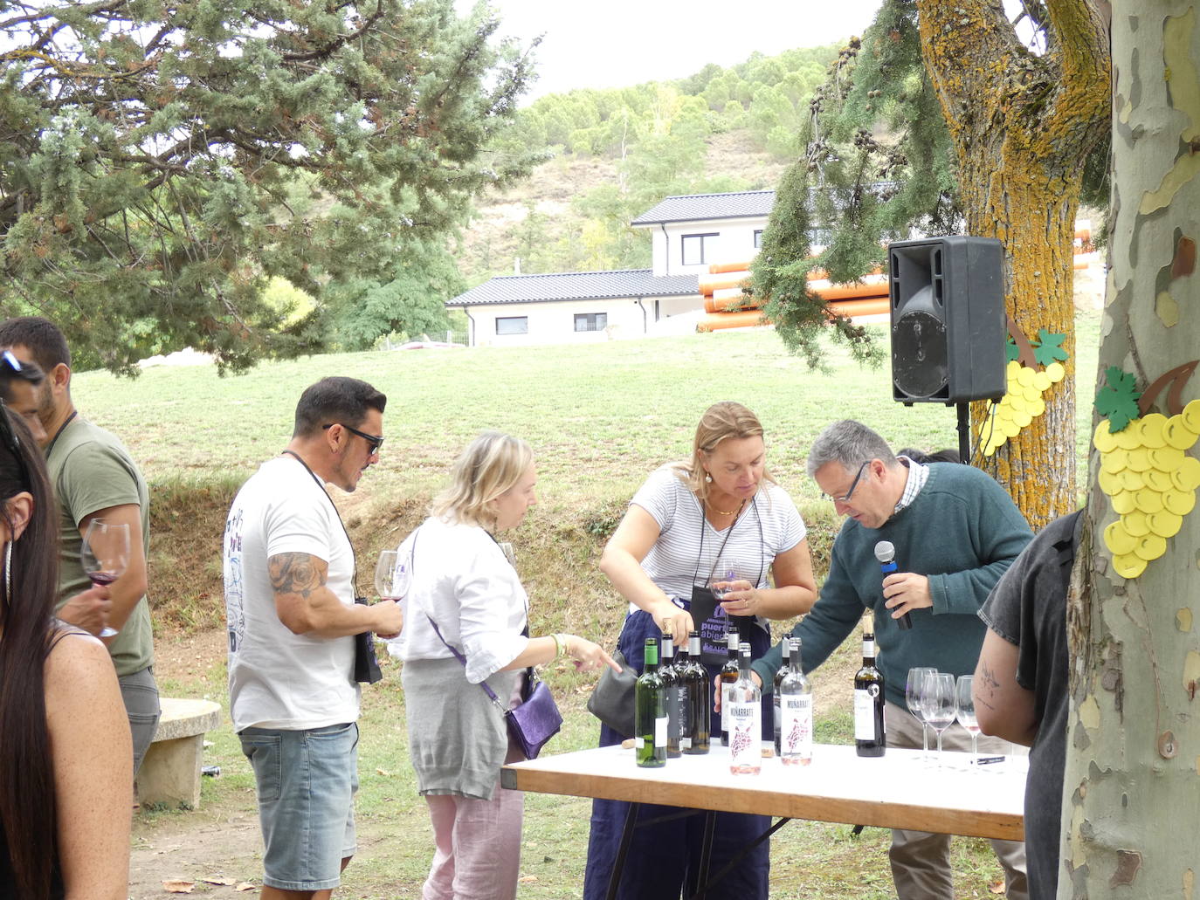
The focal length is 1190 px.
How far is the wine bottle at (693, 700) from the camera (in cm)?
345.7
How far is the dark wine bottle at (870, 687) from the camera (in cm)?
332.6
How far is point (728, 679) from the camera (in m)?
3.463
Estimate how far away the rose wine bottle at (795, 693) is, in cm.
318.9
